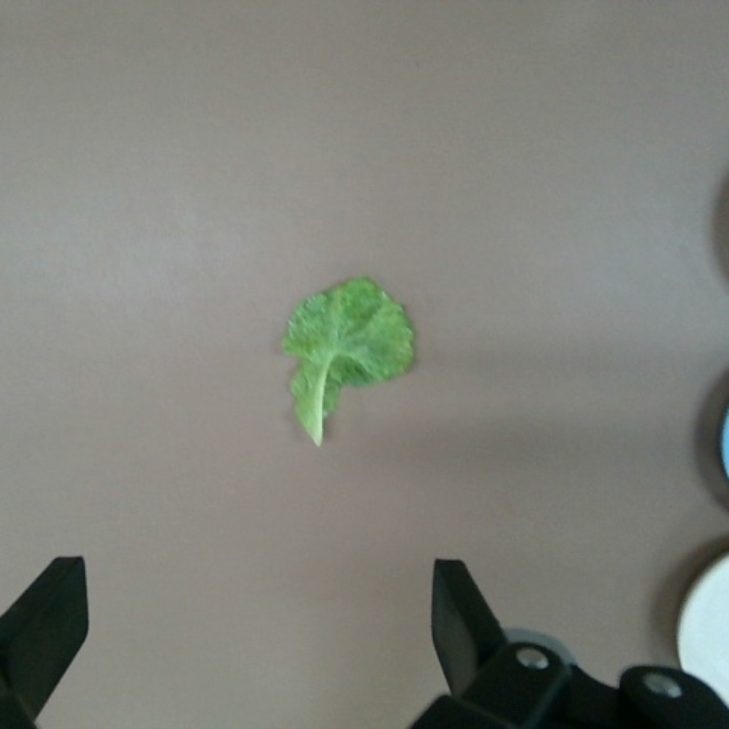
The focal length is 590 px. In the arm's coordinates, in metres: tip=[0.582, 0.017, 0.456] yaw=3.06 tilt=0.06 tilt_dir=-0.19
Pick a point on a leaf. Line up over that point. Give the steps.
Leaf: at (350, 334)
Spot straight below the gripper: (311, 395)
Offset right in the picture ≈ 0.041 m
Offset up in the picture ≈ 0.063 m
Picture right, in the arm's axes = (cos(yaw), sin(yaw)) = (cos(3.06), sin(3.06)) = (-0.997, 0.082)
Picture up, in the arm's axes = (-sin(yaw), cos(yaw)) = (-0.082, -0.997)
Move = offset right × picture right + offset up × picture up = 0.041 × (-0.997, 0.082) + 0.063 × (-0.082, -0.997) = (-0.046, -0.059) m
Goal = tip + move = (0.582, 0.017) + (-0.046, -0.059) = (0.536, -0.042) m
Length of the move = √((-0.046)² + (-0.059)²) = 0.075 m
Already lined up (within 0.02 m)? 0.075 ≥ 0.02, so no
